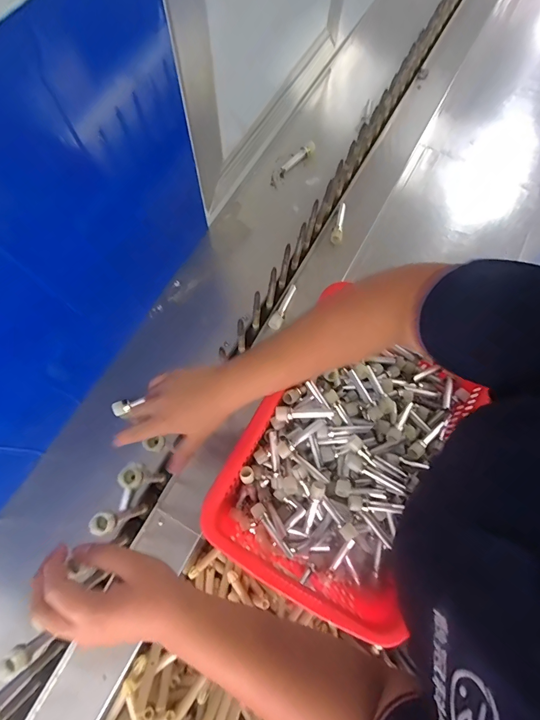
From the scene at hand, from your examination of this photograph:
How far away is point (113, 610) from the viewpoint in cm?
29.4

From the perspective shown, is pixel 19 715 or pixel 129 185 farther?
pixel 129 185

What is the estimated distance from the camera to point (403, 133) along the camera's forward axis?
0.865m

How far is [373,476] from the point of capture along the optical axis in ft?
1.958

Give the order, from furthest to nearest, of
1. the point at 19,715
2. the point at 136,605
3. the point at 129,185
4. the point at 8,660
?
the point at 129,185 → the point at 19,715 → the point at 8,660 → the point at 136,605

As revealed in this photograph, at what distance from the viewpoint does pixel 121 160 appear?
0.714 m

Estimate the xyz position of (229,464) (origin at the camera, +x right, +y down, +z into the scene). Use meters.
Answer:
(-0.068, 0.175, 0.611)

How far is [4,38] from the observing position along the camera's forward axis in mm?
548

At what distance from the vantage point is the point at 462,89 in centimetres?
130.6

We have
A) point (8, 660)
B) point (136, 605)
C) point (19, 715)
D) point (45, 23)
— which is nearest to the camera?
point (136, 605)

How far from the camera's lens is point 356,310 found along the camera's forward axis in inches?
17.15

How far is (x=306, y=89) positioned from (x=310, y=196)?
12.80 inches

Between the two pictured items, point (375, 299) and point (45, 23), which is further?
point (45, 23)

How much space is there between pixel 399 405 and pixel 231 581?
421 mm

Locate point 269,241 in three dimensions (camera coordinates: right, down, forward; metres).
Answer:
(-0.002, -0.242, 0.755)

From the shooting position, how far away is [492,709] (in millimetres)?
205

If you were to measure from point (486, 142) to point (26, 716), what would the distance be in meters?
1.488

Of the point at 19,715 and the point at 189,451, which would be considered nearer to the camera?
the point at 189,451

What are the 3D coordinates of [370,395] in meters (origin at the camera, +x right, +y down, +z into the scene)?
(0.179, 0.064, 0.655)

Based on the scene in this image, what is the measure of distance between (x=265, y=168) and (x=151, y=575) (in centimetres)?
77.2

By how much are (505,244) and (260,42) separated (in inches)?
29.18

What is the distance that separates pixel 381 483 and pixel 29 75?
864 mm

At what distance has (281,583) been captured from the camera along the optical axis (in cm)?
53.5
